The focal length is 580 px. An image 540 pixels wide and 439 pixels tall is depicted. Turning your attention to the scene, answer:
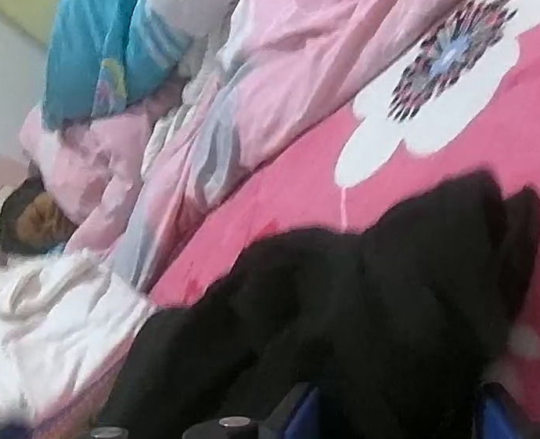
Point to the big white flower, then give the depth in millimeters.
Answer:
[456,68], 399 millimeters

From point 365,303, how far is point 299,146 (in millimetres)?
463

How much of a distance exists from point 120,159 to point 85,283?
0.321m

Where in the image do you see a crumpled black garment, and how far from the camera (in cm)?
(386, 288), 14.9 cm

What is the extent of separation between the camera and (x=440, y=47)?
1.494 feet

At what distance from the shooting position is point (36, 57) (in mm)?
2337

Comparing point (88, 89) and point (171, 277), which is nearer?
point (171, 277)

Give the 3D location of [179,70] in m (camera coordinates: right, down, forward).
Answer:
(-0.167, -0.264, 1.017)

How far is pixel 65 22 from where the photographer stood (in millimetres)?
983

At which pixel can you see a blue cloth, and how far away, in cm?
(104,45), 97.2 cm

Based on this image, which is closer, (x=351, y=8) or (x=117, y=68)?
(x=351, y=8)

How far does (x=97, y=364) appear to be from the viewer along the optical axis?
644 mm

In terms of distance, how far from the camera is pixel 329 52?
58.7cm

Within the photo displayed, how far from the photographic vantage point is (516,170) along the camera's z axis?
0.246 m

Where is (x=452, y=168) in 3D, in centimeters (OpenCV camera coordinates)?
(9.8, -2.8, 30.6)

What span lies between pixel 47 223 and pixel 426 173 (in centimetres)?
114.5

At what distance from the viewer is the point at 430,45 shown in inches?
18.66

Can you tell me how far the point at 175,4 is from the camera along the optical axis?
87.1 centimetres

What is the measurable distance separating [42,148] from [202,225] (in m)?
0.586

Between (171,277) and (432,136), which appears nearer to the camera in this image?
(432,136)
